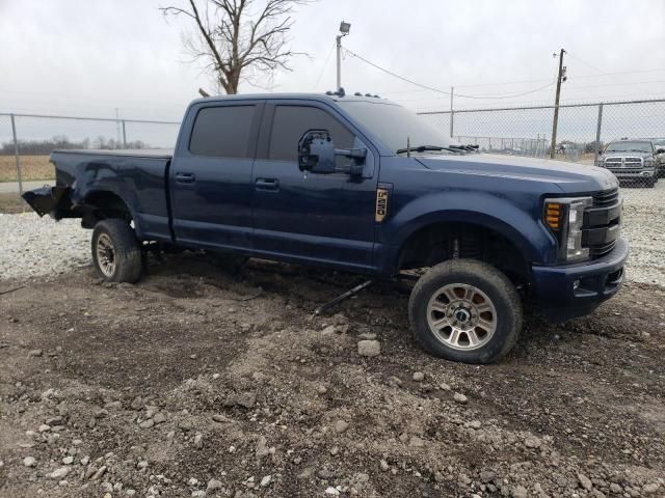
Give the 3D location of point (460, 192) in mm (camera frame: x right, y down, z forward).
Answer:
(907, -400, 3818)

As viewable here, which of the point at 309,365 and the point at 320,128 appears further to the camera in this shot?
the point at 320,128

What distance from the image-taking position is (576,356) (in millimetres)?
4039

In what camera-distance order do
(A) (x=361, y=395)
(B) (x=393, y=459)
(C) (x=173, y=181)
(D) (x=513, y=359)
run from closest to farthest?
(B) (x=393, y=459) → (A) (x=361, y=395) → (D) (x=513, y=359) → (C) (x=173, y=181)

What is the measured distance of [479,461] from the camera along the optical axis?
2.74m

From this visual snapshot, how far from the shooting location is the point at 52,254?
299 inches

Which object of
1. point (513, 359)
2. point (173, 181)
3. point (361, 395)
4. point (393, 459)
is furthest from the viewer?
point (173, 181)

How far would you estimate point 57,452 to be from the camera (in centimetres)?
287

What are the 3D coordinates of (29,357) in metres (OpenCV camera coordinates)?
(-2.29, 0.82, 4.09)

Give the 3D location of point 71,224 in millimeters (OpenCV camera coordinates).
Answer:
(-5028, -470, 10398)

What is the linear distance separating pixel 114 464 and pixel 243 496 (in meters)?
0.74

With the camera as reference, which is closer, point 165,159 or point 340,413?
point 340,413

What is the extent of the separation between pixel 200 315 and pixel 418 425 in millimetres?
2559

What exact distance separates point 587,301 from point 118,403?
316 cm

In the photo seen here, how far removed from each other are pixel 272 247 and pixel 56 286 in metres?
2.84

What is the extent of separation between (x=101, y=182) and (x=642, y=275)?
6193 millimetres

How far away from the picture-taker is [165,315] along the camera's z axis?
4.95m

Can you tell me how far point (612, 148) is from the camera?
1841 centimetres

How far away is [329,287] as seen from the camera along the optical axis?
570 cm

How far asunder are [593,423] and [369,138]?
253 cm

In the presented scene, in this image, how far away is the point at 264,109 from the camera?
488cm

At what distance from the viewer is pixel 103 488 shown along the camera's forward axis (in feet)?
8.50

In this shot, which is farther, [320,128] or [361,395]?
[320,128]
